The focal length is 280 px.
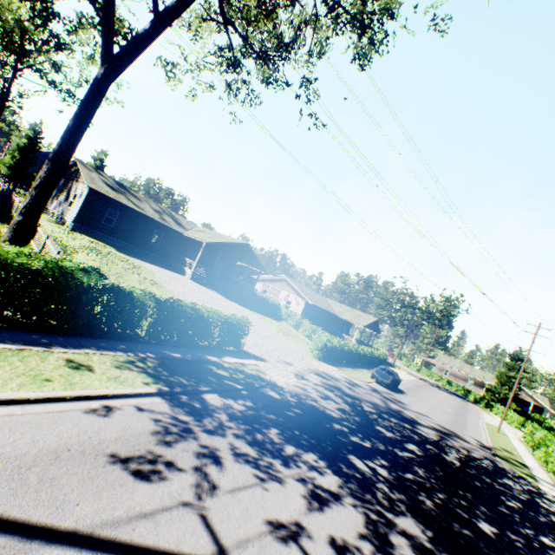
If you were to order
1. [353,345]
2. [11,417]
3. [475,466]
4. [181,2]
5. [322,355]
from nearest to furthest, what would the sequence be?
[11,417] → [181,2] → [475,466] → [322,355] → [353,345]

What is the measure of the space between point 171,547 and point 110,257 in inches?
773

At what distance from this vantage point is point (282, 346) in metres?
22.0

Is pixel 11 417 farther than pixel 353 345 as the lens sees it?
No

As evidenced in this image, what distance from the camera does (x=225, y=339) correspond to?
1434cm

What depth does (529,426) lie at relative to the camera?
28.3 meters

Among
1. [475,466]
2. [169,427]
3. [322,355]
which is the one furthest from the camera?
[322,355]

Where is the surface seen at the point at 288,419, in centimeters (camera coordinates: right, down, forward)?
(38, 501, 981)

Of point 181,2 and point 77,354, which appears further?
point 181,2

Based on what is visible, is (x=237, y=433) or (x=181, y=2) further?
(x=181, y=2)

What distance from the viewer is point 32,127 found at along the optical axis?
4519cm

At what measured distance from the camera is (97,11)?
9.24 metres

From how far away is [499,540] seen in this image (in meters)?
7.98

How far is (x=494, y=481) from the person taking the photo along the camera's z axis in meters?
12.9

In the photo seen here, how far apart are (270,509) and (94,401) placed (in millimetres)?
4463

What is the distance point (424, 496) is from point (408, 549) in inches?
126

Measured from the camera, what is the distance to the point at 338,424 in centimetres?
1134

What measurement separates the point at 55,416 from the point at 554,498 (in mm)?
22400

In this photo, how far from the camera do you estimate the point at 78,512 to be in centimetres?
388

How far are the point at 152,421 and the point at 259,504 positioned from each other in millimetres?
3001

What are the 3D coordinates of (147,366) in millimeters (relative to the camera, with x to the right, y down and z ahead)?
(-4128, 2830, 8836)

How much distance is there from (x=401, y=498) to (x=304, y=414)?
3.92 metres

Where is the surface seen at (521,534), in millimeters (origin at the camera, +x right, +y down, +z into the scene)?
(7821, 8238, 8891)
